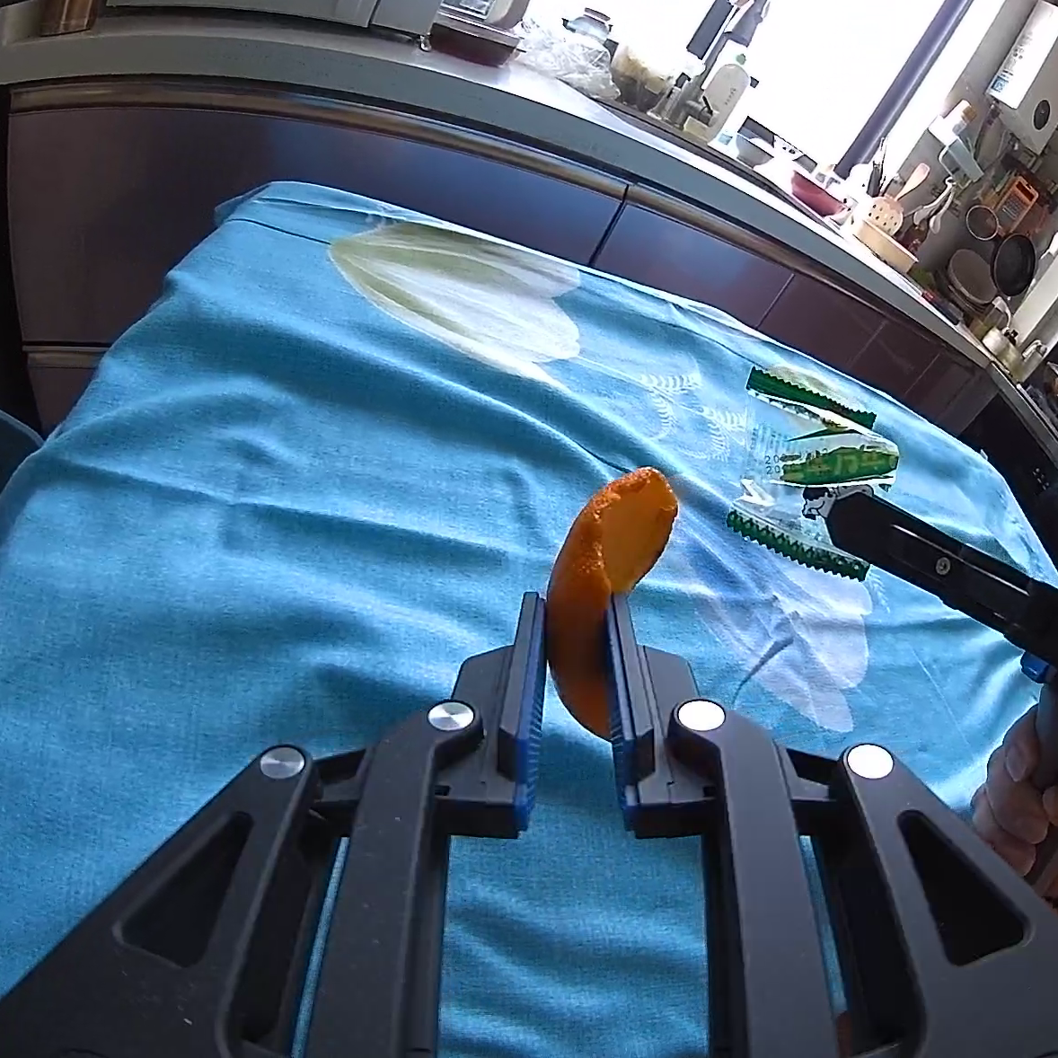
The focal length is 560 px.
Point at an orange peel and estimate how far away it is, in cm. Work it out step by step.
Location: (621, 528)
Opposite edges: (564, 705), (636, 470)
Size in pixels = sqrt((636 - 564)**2 + (705 - 470)**2) = 246 px
True size ~ 5.6 cm
Depth = focal length * true size / size in pixels = 560 * 5.6 / 246 = 12.7 cm
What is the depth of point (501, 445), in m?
0.230
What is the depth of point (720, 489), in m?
0.282
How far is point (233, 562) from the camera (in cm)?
14.1
